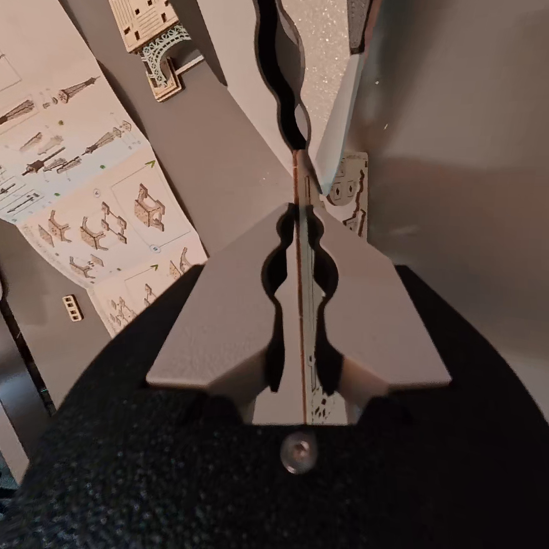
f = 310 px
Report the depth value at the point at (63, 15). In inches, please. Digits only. 9.7
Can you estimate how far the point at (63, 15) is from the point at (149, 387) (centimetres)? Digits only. 32.9
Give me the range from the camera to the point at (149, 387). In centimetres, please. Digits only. 6.9
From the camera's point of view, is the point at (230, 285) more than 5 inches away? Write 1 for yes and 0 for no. 0
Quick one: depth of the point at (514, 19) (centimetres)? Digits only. 14.6
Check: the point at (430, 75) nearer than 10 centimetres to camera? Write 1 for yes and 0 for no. 0
